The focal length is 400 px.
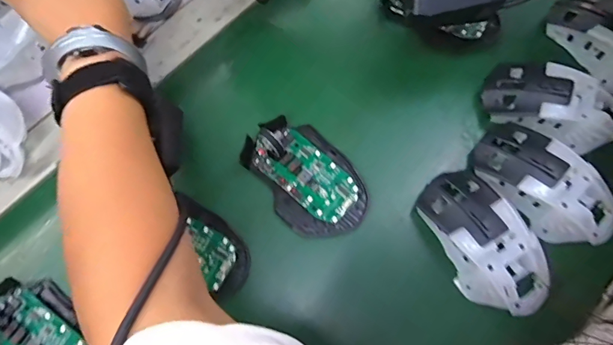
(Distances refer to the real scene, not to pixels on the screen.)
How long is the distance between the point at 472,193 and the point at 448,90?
149 millimetres

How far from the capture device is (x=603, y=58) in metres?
0.35

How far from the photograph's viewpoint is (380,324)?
36.7cm

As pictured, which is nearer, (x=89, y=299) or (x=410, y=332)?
(x=89, y=299)

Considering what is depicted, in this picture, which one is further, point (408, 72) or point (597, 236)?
point (408, 72)

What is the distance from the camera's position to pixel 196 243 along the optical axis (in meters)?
0.32

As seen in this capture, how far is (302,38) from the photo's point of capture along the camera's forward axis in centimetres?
43.0

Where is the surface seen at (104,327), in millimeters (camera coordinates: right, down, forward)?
(-98, 75, 195)

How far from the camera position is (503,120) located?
0.34m

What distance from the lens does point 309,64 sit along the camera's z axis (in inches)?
17.41

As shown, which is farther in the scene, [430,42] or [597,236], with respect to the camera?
[430,42]

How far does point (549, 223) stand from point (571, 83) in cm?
11.6

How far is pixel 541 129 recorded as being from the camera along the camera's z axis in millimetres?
341

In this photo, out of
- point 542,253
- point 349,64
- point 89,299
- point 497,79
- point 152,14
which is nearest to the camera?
point 89,299

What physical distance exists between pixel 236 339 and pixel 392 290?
24.0 cm

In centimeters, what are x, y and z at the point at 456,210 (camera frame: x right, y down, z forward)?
(11.2, 2.8, 30.0)

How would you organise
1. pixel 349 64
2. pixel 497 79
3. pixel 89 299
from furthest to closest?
pixel 349 64 > pixel 497 79 > pixel 89 299

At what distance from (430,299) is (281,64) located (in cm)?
28.7

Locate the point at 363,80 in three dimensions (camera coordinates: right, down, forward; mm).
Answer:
(62, -100, 441)

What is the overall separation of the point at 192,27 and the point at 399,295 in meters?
0.33

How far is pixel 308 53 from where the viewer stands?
0.44m

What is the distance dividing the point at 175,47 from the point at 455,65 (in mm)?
278

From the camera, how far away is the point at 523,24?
1.279 ft
